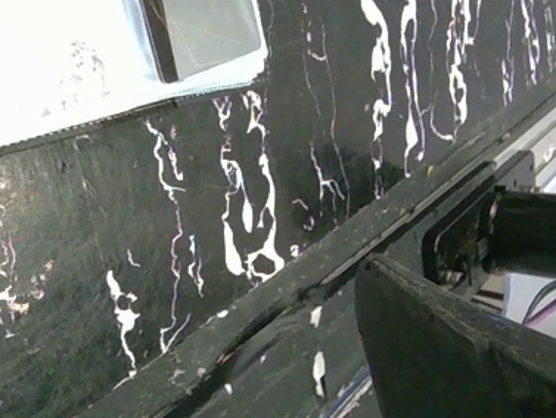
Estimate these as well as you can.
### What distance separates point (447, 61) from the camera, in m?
0.452 meters

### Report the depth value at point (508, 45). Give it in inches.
21.4 inches

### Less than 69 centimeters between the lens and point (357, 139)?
yes

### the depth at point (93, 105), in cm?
20.6 centimeters

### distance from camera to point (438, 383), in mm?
108 millimeters

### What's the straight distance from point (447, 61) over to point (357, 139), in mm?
128 millimeters

